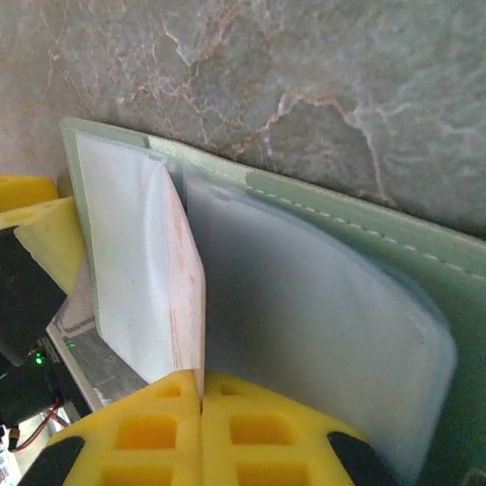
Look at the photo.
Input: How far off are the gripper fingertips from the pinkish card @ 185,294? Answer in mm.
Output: 23
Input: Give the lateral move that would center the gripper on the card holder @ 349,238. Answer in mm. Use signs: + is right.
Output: 25
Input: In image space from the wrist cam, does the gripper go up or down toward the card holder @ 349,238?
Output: up
